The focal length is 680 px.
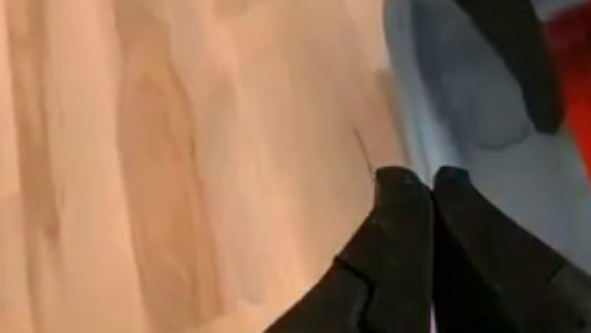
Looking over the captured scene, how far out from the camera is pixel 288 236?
0.190m

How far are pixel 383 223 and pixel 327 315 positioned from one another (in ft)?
0.077

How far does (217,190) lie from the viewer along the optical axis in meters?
0.205

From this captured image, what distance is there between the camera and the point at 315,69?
0.651 feet

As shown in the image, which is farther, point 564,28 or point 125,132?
point 125,132

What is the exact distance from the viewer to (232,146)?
0.207 m

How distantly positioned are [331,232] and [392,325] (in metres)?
0.122

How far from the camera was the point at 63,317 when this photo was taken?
223mm

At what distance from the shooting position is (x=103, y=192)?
0.228 m

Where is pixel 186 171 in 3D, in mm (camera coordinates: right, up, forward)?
(-33, -1, 213)

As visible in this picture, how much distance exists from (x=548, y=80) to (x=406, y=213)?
0.058m

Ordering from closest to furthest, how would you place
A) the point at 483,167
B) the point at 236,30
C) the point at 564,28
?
the point at 564,28, the point at 483,167, the point at 236,30

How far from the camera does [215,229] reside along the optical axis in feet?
0.665

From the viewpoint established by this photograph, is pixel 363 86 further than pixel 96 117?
No

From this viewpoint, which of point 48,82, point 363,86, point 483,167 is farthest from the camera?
point 48,82

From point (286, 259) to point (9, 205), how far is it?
114mm

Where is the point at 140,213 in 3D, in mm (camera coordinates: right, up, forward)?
(-47, -14, 218)

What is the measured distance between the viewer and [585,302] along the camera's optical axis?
6.4 cm

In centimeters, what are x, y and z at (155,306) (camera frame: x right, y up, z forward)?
(-4.0, -4.0, 20.7)

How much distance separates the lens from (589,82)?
0.420ft

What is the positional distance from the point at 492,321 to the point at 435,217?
0.066 feet
